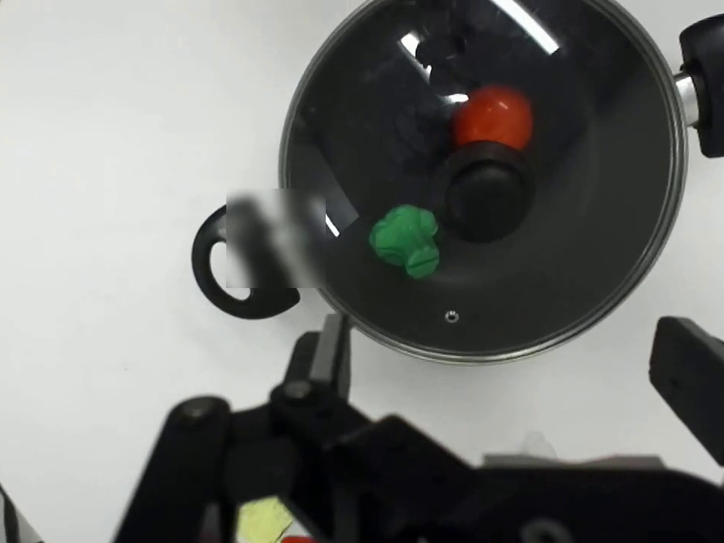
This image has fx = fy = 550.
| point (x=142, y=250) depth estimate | 499 millimetres |
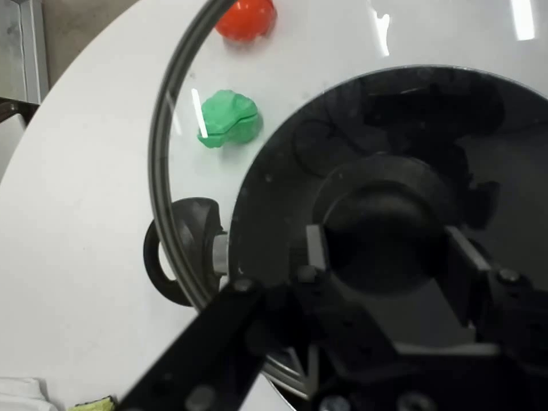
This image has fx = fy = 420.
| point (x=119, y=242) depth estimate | 494 millimetres |
